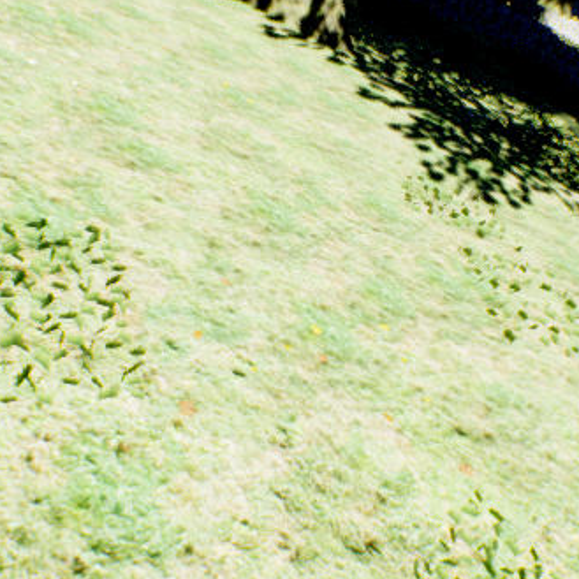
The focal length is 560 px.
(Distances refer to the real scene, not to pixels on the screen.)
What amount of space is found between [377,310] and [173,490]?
2.31 meters

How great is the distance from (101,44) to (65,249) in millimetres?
3889

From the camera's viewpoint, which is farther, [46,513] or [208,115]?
[208,115]

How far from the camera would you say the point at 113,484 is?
9.39 feet

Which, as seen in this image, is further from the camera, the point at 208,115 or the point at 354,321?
the point at 208,115

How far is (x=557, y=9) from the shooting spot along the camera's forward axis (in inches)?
1753

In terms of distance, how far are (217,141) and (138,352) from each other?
3108 mm

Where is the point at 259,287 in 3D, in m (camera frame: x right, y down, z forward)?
(-0.21, -0.04, 4.34)

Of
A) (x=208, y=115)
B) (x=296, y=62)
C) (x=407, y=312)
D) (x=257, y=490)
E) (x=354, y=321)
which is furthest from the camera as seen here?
(x=296, y=62)

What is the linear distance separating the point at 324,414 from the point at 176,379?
94 centimetres

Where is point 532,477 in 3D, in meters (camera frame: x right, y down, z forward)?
(1.67, 1.27, 3.88)

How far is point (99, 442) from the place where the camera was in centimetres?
299

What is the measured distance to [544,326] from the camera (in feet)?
18.0

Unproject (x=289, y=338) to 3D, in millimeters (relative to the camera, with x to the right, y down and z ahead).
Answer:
(16, 327, 4044)

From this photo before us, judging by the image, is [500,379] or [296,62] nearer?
[500,379]

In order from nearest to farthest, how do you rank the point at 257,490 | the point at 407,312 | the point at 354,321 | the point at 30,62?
the point at 257,490, the point at 354,321, the point at 407,312, the point at 30,62

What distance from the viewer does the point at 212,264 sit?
434 centimetres

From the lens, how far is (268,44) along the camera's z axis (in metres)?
9.21

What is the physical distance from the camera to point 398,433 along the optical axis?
12.3 feet

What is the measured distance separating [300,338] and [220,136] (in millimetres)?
2898

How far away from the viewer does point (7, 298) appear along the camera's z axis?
133 inches

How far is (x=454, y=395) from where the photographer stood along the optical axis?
423 cm

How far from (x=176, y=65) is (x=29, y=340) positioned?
192 inches
